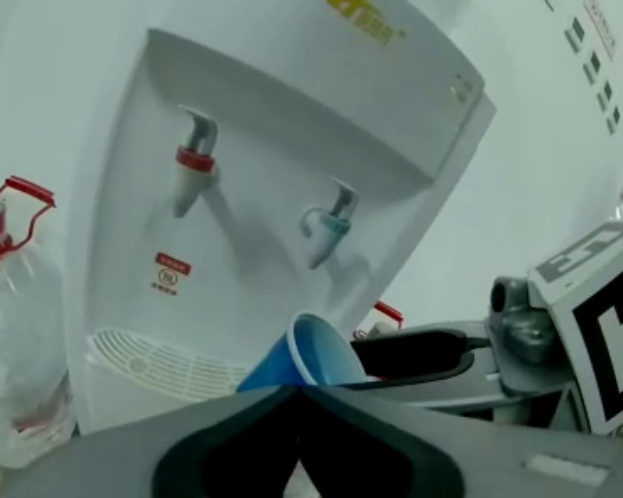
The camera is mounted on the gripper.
Kindly provide the distance between the drip tray at pixel column 156, row 365 and the spot at pixel column 367, row 164. Use cm. Use a full sentence.
Answer: The distance from the drip tray at pixel column 156, row 365 to the spot at pixel column 367, row 164 is 29.2 cm.
Compared to the red tap at pixel column 191, row 166, how much farther from the lens is the spot at pixel column 404, row 122 in cm? Use a full sentence.
Answer: Compared with the red tap at pixel column 191, row 166, the spot at pixel column 404, row 122 is farther from the lens by 3.3 cm.
What's the range from the camera to the spot at pixel column 439, row 316 in cm? Use a full sentence.
Answer: Looking through the camera, the spot at pixel column 439, row 316 is about 68.4 cm away.
How far is the spot at pixel column 243, row 299 from where the picture was taken in cm? Use a full sentence.
Answer: The camera is separated from the spot at pixel column 243, row 299 by 25.3 cm.
What's the depth of the spot at pixel column 195, row 223 in this frame in cm? Use a full sentence.
Answer: The spot at pixel column 195, row 223 is at a depth of 20.9 cm.
If I'm looking through this camera, how far away is the drip tray at pixel column 156, row 365 in cm? Use a full sentence.
Answer: The camera's distance to the drip tray at pixel column 156, row 365 comes out to 23.1 cm.
Roughly how far is the red tap at pixel column 191, row 166 from the spot at pixel column 210, row 274 in the actual scene in cm? Use a full sentence.
Answer: The red tap at pixel column 191, row 166 and the spot at pixel column 210, row 274 are 12.0 cm apart.
depth of the spot at pixel column 210, row 274
Use cm. Use a full sentence.
Answer: Relative to the camera, the spot at pixel column 210, row 274 sits at a depth of 23.3 cm.
